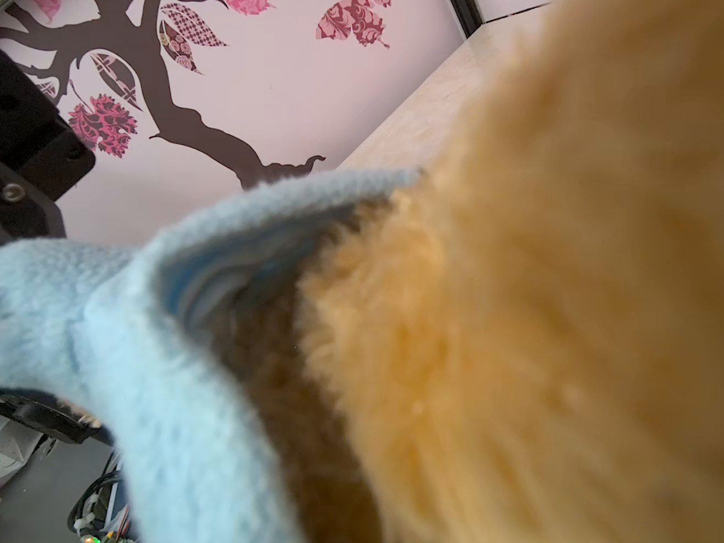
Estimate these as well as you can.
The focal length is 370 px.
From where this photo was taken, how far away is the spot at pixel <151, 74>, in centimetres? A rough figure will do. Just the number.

58

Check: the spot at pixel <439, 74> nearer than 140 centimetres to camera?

yes

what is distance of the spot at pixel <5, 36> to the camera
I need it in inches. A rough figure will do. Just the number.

20

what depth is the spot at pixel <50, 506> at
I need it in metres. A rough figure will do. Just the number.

0.49

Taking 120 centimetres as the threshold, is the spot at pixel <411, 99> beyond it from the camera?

no

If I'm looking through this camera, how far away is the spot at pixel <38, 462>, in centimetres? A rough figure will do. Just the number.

61

